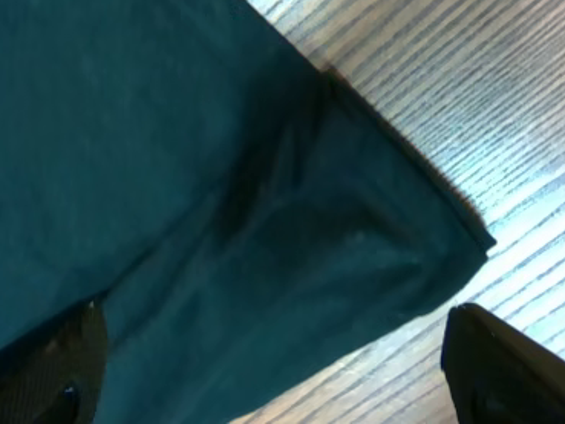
(1) How far must I translate sideways so my jaws align with the plain black soft fabric garment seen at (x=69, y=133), in centimetres? Just the number. Positive means right.
Solution: -8.7
(2) Robot self-check: advance 20 centimeters in gripper direction; still short of the plain black soft fabric garment?
Solution: No
